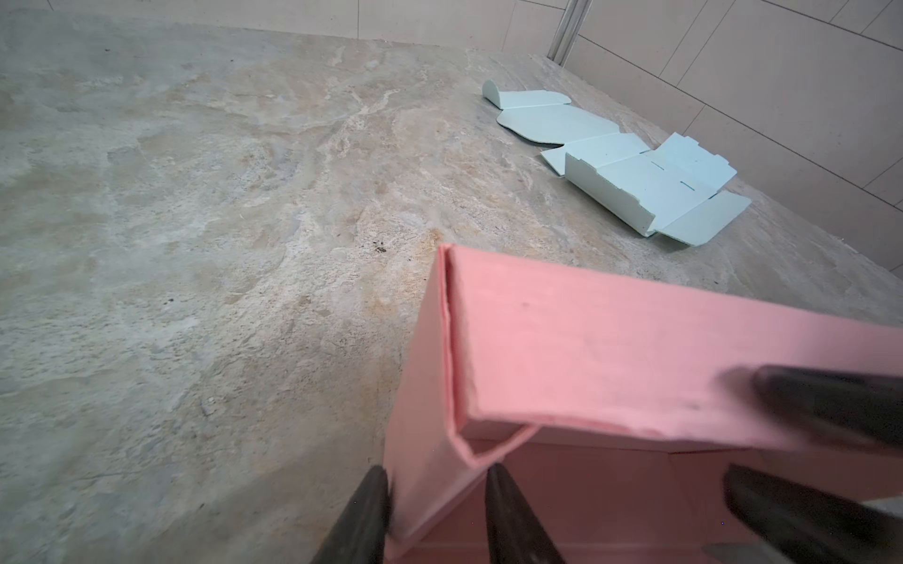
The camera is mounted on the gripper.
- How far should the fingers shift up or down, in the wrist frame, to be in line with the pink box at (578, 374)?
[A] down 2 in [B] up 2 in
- [B] up 2 in
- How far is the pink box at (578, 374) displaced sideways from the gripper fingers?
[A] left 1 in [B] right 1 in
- [B] right 1 in
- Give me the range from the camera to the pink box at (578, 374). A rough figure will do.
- 2 in.
